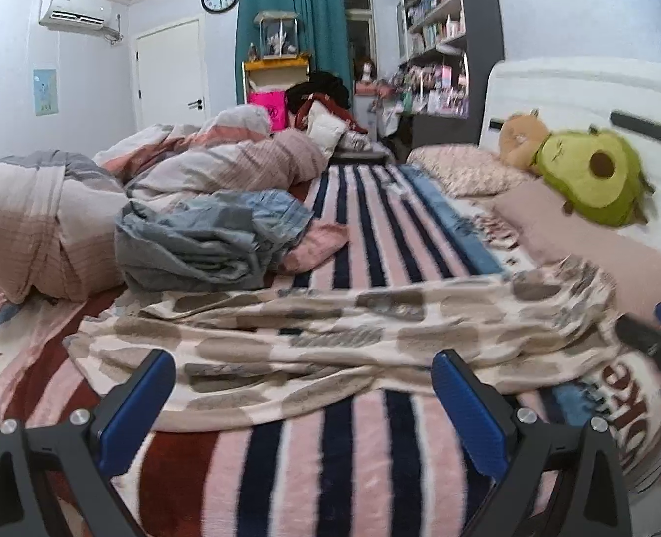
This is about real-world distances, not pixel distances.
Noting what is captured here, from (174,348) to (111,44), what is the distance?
11.610 ft

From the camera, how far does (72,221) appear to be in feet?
1.285

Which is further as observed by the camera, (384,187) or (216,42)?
(216,42)

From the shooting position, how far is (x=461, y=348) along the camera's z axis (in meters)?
0.355

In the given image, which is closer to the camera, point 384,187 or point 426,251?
point 426,251

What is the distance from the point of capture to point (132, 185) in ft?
1.942

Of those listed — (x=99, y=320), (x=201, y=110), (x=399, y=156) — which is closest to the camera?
(x=99, y=320)

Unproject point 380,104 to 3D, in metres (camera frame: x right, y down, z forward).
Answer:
(0.505, -1.554, 2.563)

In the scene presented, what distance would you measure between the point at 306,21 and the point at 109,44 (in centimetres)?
209.1

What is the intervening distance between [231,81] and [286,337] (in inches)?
122.78

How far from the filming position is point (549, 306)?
0.436 meters

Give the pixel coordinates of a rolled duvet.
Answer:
(39, 231)

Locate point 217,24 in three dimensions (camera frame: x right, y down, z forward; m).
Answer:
(-1.100, -2.532, 2.223)

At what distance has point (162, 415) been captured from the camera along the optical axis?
0.266m

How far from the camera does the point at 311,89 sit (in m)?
1.955

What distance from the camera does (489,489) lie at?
0.204 m

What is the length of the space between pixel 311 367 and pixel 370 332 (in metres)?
0.095

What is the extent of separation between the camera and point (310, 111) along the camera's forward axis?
193.7cm
